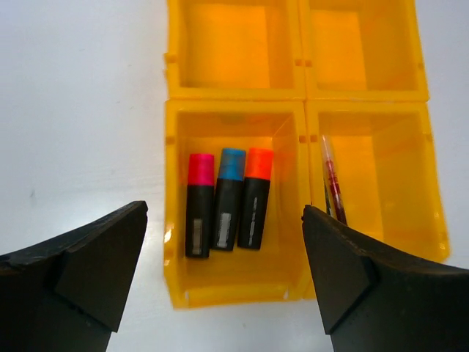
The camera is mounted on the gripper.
From the viewpoint of this photo, the blue-capped highlighter is 29.1 centimetres away.
The blue-capped highlighter has a width of 2.6 centimetres.
The maximum extent of the blue-capped highlighter is roughly 10.2 centimetres.
